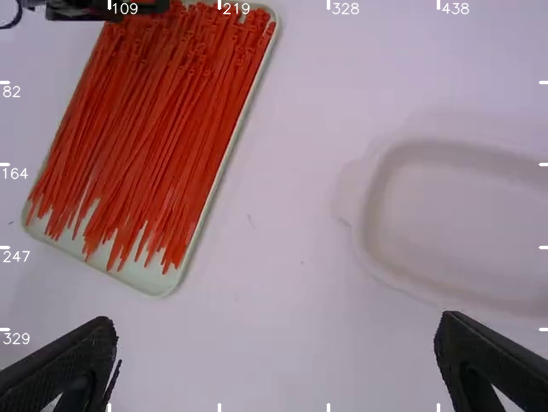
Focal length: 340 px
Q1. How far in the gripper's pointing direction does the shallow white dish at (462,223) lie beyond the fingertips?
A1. Roughly 209 millimetres

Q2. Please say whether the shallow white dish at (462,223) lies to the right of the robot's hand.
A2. Yep

